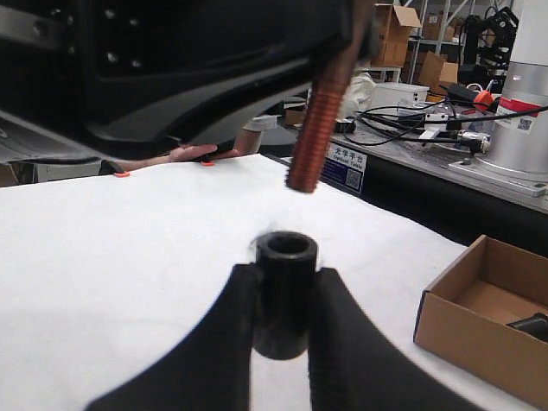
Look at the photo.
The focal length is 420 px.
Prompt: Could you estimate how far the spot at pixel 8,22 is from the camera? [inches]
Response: around 3.9in

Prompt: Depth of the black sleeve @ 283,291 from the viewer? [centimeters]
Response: around 10.9cm

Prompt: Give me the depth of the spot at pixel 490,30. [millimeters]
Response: around 997mm

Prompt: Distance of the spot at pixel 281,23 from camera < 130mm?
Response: yep

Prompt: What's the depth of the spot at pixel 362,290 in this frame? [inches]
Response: around 15.6in

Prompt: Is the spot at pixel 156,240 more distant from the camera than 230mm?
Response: yep

